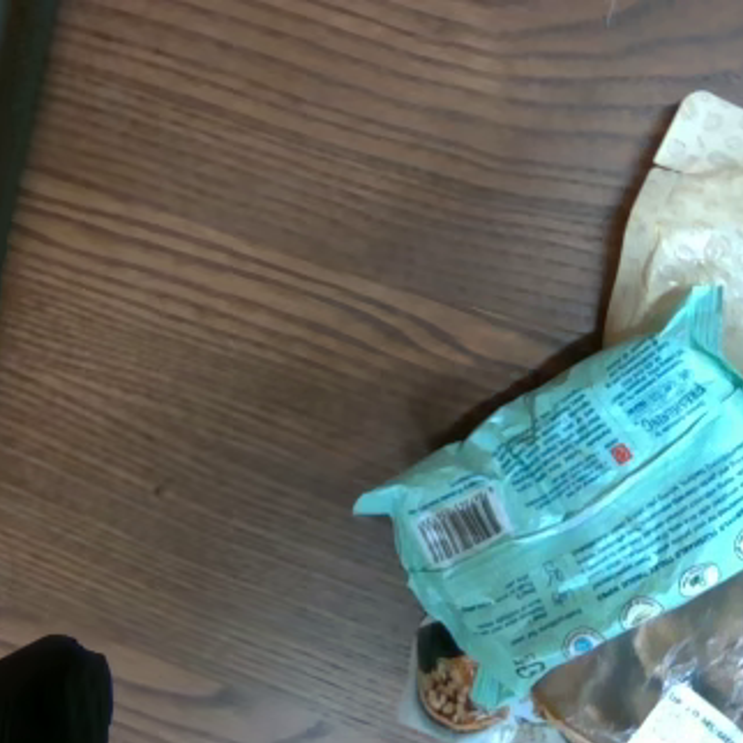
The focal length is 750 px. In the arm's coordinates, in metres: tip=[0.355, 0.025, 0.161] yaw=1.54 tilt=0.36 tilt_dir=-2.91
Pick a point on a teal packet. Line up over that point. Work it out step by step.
Teal packet: pixel (631, 483)
Spot straight below the gripper: (495, 480)
Offset right in the picture ≈ 0.039 m
Offset up in the picture ≈ 0.001 m
Picture right, in the arm's axes = (cos(yaw), sin(yaw)) = (cos(1.54), sin(1.54)) = (0.031, 1.000)
Picture up, in the arm's axes = (-sin(yaw), cos(yaw)) = (-1.000, 0.031)
Move = offset right × picture right + offset up × picture up = 0.039 × (0.031, 1.000) + 0.001 × (-1.000, 0.031) = (0.000, 0.039) m
New position = tip + move = (0.355, 0.025) + (0.000, 0.039) = (0.355, 0.064) m
Distance to move = √(0.000² + 0.039²) = 0.039 m
Lined up before moving (within 0.02 m)? 0.039 ≥ 0.02, so no
